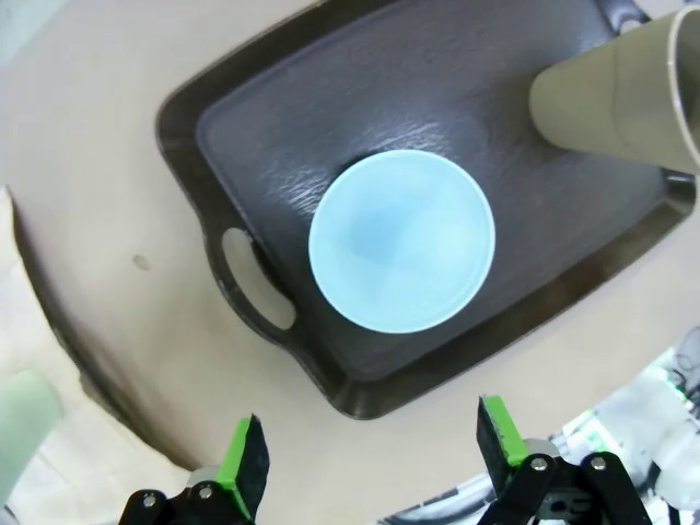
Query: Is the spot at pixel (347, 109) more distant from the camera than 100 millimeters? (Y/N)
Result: Y.
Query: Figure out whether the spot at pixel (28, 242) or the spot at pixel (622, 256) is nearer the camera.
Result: The spot at pixel (28, 242), I think.
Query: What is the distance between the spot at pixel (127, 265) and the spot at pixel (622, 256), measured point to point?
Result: About 433 millimeters, straight-line.
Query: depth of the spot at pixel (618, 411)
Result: Estimated at 458 millimeters.
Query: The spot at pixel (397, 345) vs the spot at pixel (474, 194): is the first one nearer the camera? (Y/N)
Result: N.
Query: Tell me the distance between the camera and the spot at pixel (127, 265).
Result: About 277 millimeters from the camera.
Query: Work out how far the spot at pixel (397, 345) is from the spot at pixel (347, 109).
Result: That's roughly 190 millimeters.
